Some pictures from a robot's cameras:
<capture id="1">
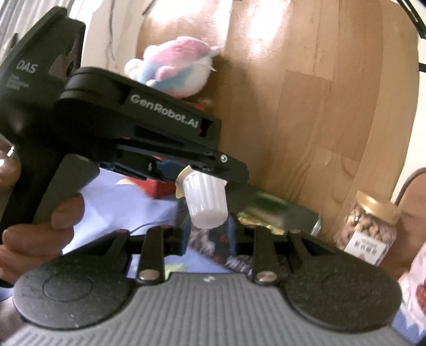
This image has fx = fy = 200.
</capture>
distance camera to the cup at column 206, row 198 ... 5.3 in
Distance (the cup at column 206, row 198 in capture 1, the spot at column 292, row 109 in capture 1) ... 10.5 in
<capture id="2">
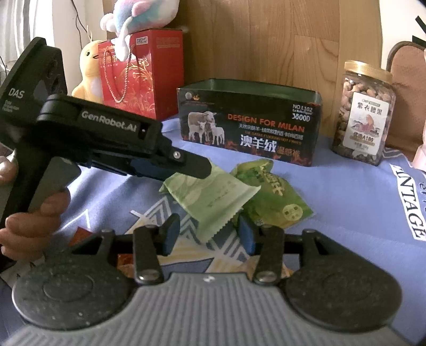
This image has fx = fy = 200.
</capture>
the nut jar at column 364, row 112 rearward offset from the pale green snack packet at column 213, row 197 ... 2.0 in
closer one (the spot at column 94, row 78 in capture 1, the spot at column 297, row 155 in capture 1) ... The spot at column 94, row 78 in capture 1
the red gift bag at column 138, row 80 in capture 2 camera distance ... 14.1 in
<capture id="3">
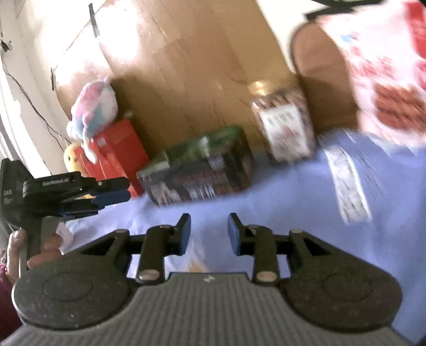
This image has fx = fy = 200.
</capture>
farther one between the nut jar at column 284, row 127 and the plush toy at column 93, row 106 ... The plush toy
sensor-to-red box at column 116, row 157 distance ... 17.7 in
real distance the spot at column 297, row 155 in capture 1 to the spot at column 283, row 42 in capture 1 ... 8.4 in
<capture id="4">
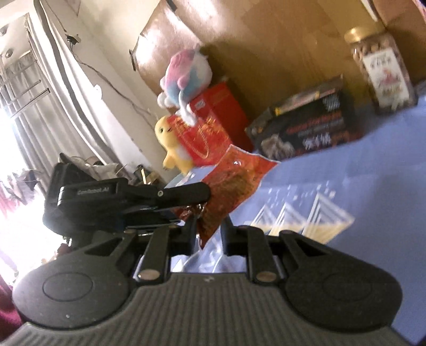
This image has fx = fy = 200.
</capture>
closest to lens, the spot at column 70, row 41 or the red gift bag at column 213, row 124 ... The red gift bag at column 213, row 124
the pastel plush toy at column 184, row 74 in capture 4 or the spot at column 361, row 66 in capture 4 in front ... The spot at column 361, row 66 in capture 4
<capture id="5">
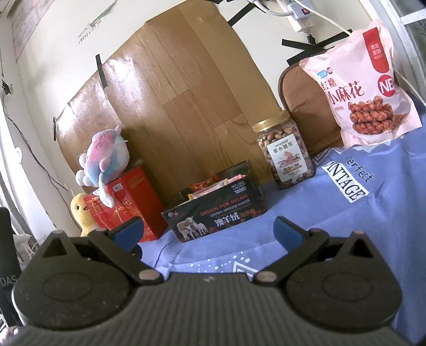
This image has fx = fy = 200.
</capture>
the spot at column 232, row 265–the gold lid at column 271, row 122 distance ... 11.0 in
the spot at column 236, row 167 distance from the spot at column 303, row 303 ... 17.0 in
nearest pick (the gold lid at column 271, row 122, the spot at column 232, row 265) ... The spot at column 232, row 265
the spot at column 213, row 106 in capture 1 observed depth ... 16.2 in
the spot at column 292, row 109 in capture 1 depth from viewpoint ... 12.4 in
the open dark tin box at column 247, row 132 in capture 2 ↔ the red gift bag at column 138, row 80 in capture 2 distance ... 10.2 in
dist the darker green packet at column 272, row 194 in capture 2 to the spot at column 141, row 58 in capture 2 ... 13.5 in
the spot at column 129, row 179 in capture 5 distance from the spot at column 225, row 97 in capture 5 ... 12.7 in
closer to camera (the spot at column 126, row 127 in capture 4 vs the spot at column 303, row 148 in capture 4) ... The spot at column 303, row 148 in capture 4
